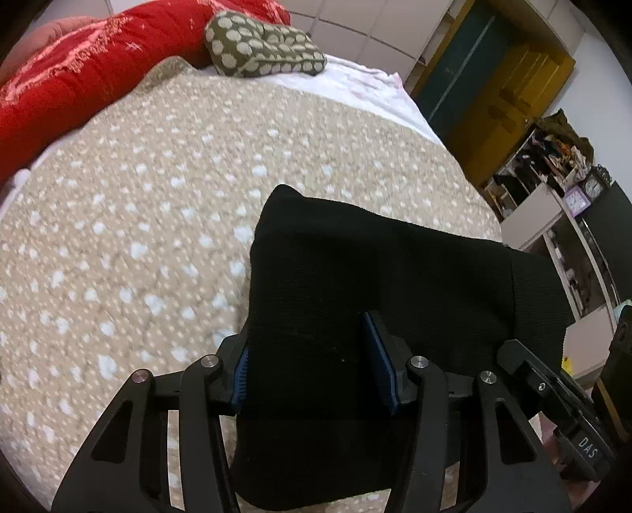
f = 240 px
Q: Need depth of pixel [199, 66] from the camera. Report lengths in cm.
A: 41.6 centimeters
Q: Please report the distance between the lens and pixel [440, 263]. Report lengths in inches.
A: 6.1 inches
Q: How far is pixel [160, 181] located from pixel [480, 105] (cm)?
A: 335.8 centimeters
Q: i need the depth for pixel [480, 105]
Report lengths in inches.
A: 79.1 inches
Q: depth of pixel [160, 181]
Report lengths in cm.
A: 21.5 centimeters
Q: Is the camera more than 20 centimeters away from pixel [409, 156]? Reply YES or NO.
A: YES
